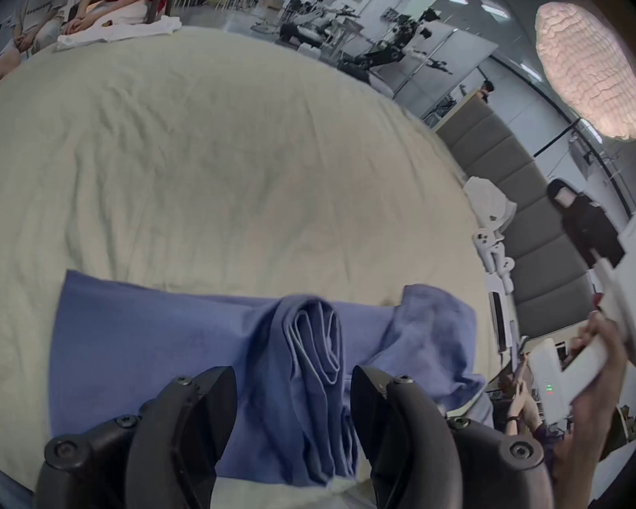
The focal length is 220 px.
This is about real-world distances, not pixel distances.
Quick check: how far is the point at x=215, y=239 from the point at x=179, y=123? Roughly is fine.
0.17m.
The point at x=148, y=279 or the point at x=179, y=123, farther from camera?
The point at x=179, y=123.
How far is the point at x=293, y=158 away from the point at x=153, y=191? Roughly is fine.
0.17m.
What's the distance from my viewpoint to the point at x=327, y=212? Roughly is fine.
0.26m.
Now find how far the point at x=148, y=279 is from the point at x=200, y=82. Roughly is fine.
0.33m.
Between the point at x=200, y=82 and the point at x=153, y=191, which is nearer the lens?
The point at x=153, y=191.
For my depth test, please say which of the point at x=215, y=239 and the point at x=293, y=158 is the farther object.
The point at x=293, y=158.
